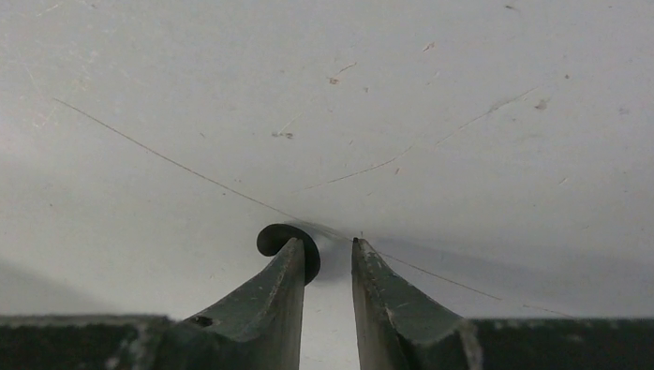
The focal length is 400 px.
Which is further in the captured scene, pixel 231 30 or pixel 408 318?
pixel 231 30

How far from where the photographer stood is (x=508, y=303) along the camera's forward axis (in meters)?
0.150

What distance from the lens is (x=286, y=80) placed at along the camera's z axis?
5.36 inches

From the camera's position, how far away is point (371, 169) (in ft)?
0.464

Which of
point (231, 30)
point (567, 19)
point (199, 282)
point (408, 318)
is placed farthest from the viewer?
point (199, 282)

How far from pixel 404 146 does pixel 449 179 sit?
19 millimetres

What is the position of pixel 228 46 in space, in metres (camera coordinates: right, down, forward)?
(-0.033, -0.046, 0.136)

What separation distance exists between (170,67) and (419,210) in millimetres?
101

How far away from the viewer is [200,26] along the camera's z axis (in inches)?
5.33

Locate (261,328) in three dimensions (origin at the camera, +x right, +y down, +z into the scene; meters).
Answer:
(-0.011, 0.025, 0.069)

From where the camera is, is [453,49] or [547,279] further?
[547,279]

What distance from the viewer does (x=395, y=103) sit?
0.131 meters

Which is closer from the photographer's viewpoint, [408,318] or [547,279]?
[408,318]

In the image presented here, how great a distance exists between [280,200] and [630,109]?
0.116m

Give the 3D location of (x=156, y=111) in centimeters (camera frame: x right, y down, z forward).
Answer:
(-6.4, -2.7, 15.2)

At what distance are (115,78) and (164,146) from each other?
30mm

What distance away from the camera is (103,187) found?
0.561ft

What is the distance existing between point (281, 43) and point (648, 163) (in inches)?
4.71

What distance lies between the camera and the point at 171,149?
0.156 metres

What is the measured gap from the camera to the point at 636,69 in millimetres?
113

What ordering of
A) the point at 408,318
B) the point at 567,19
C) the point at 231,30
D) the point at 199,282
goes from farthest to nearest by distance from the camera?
the point at 199,282, the point at 231,30, the point at 567,19, the point at 408,318

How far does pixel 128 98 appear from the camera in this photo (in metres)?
0.152

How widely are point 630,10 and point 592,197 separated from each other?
0.179 ft
